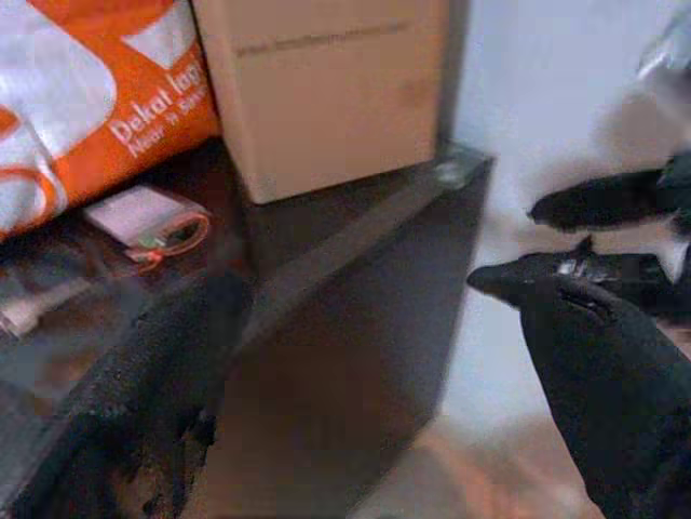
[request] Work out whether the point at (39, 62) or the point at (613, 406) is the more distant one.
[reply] the point at (39, 62)
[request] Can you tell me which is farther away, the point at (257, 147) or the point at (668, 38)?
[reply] the point at (257, 147)
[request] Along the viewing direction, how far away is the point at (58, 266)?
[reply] around 13.4 inches
